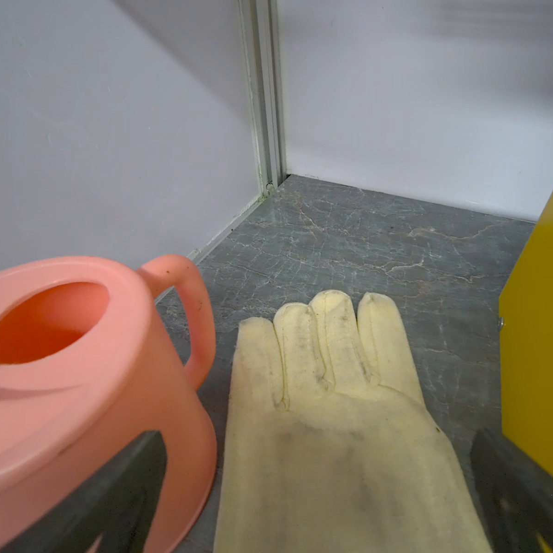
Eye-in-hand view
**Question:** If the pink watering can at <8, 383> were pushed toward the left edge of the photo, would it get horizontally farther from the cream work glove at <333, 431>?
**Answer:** yes

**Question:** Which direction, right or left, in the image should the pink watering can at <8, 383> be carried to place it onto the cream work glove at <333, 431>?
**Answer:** right

